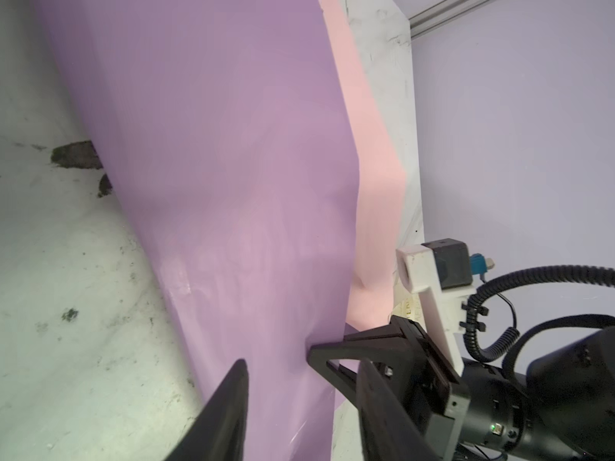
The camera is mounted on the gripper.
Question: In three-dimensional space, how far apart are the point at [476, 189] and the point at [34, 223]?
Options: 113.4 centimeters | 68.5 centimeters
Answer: 68.5 centimeters

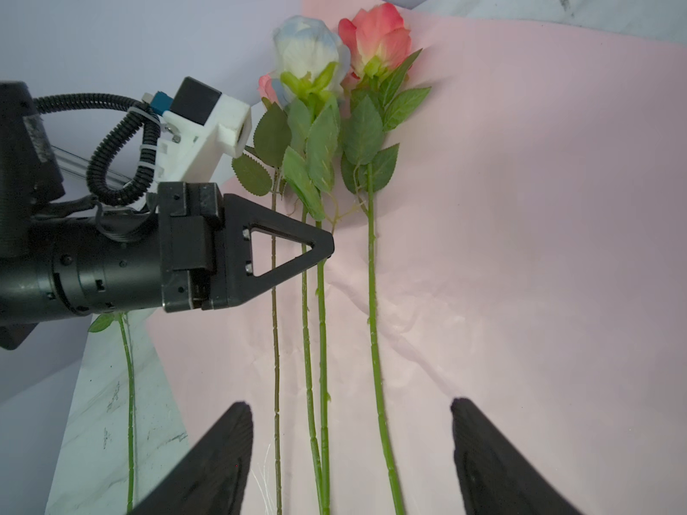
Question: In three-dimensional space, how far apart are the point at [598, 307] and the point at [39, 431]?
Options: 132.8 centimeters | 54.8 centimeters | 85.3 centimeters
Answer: 85.3 centimeters

